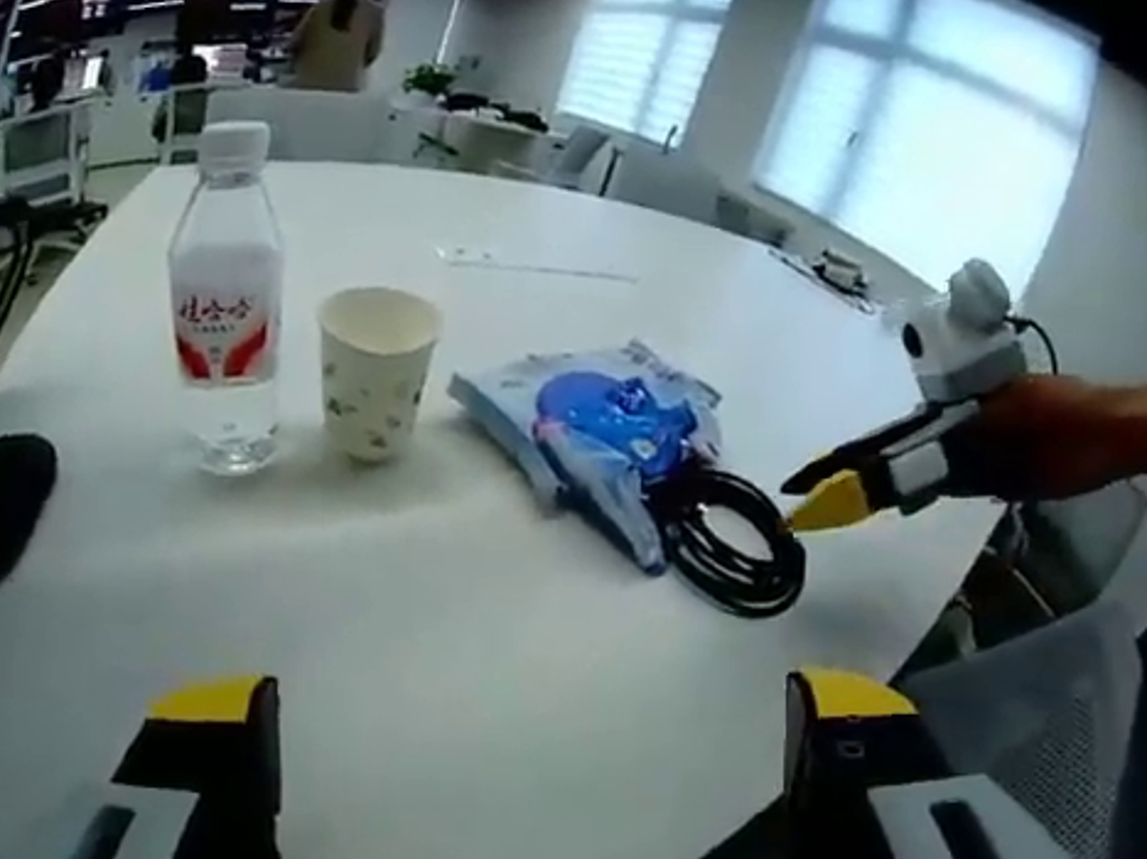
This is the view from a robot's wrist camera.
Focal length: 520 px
Would lifting the paper cup @ x=379, y=330 straight up in the picture leave it on the right side of the image? Format: JSON
Answer: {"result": "no"}
If the camera swivels sideways, in which direction, right or left, does the bottle @ x=227, y=256 get centred before it is lost? Format: JSON
Answer: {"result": "left"}
If this photo were printed across a two-page spread, which page would the paper cup @ x=379, y=330 be on, right or left? Format: JSON
Answer: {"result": "left"}
